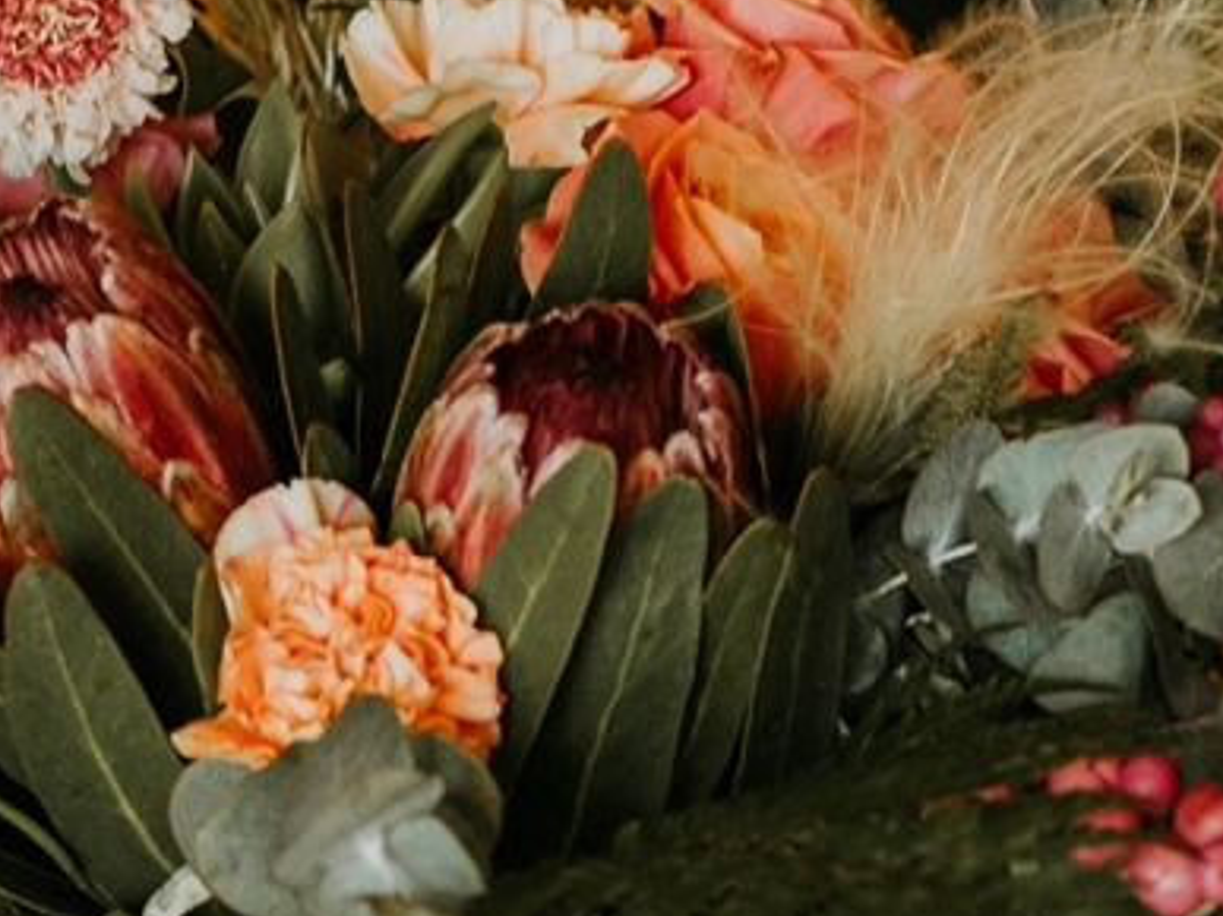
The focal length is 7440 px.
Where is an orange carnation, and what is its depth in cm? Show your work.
Position in the image: (339, 633)
Opposite edges: (216, 576), (500, 690)
Apparent size = √((500 - 216)² + (690 - 576)²) = 306 px
Physical size ≈ 4.6 cm
Distance from the camera = focal length × physical size / apparent size = 7440 × 4.6 / 306 = 111.8 cm
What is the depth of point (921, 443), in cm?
119.7
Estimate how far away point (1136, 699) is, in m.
1.17
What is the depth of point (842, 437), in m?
1.20
